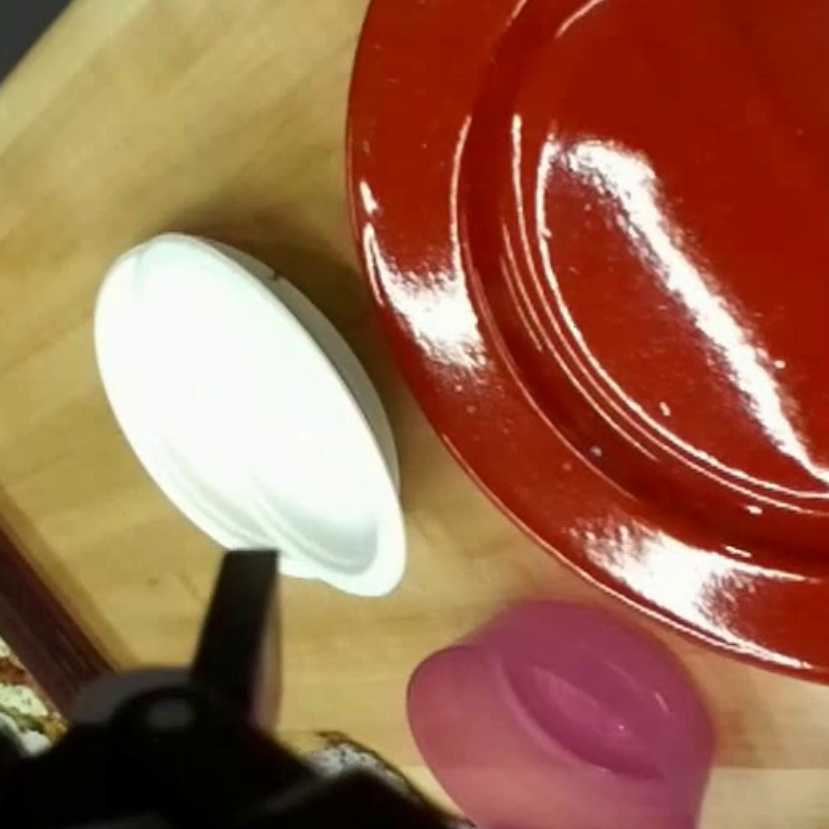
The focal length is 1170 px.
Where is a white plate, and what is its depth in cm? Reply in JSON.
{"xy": [249, 416], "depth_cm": 47.3}
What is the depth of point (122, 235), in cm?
47.6
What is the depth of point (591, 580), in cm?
38.5
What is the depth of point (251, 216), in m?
0.423
